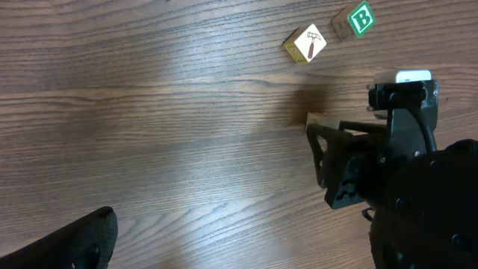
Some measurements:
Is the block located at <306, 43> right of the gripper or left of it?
right
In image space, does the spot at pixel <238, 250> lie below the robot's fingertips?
yes
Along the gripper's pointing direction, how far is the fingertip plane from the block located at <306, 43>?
21.2 centimeters
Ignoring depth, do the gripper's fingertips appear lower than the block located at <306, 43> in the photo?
yes
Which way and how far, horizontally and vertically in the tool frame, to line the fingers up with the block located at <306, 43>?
right 7.3 centimeters; up 4.5 centimeters
